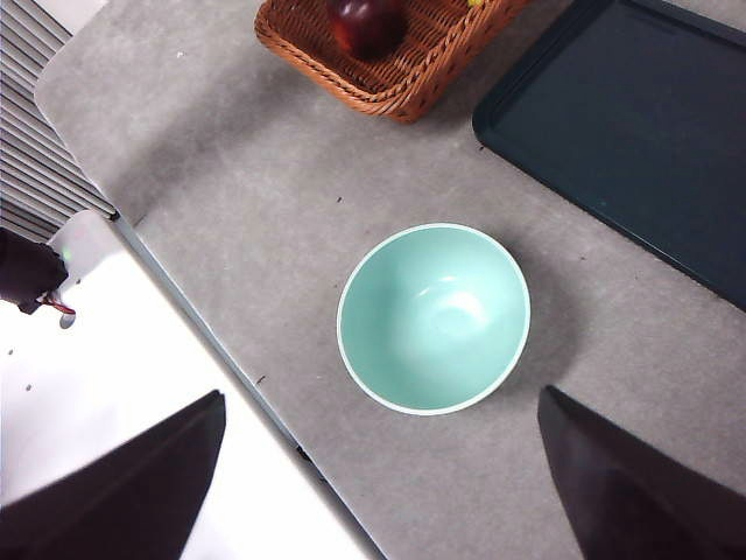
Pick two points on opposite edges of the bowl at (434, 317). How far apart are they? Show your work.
Actual span ≈ 12.2 cm
Opposite edges: (336, 319), (530, 319)
Apparent span = 530 − 336 = 194 px
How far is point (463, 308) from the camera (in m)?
0.366
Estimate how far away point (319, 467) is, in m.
0.364
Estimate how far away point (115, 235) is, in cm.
51.9
